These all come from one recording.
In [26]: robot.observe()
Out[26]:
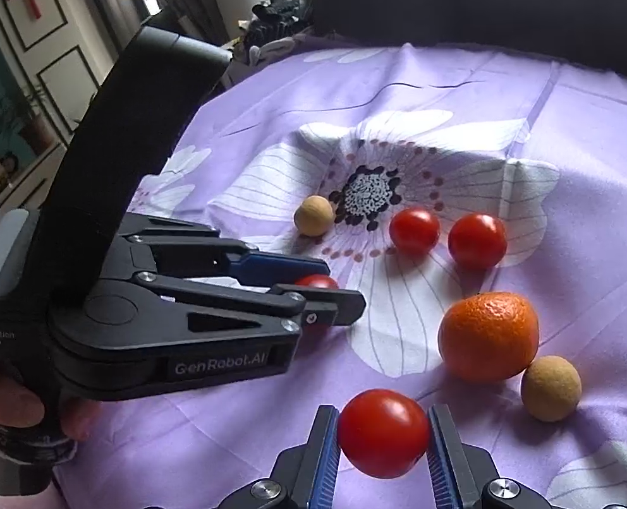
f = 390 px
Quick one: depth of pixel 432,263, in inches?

8.5 in

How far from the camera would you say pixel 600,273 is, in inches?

5.9 in

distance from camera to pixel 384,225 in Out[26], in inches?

9.6 in

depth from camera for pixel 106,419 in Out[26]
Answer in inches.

6.8 in

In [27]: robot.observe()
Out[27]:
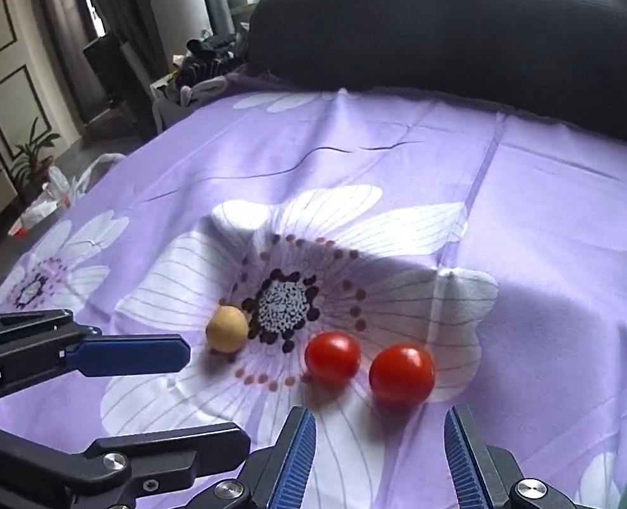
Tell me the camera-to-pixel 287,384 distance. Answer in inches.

8.1 in

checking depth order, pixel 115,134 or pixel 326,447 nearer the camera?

pixel 326,447

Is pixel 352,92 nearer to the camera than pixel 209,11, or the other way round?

pixel 352,92

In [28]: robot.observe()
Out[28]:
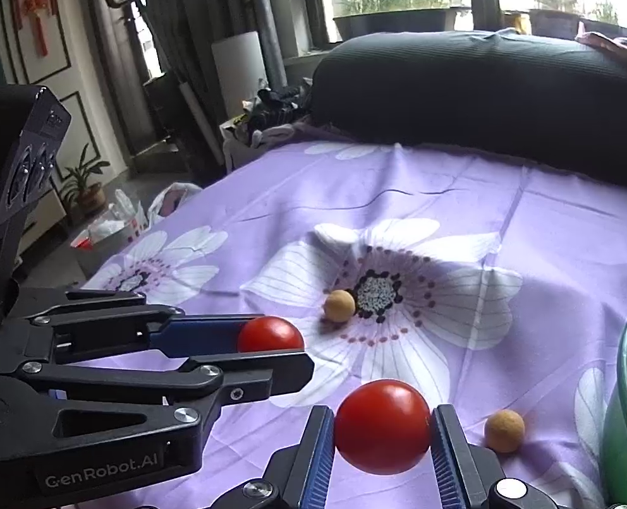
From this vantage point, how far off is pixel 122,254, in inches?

21.6 in

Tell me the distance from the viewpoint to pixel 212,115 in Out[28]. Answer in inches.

57.0 in

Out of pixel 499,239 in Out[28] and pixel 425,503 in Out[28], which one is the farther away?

pixel 499,239 in Out[28]

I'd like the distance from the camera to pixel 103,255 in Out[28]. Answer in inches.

35.5 in

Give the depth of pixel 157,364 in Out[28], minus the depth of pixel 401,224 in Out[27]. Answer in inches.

2.3 in

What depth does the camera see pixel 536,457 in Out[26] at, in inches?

4.5 in

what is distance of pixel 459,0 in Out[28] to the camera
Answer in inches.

42.6 in

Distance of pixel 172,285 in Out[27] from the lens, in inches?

10.0 in

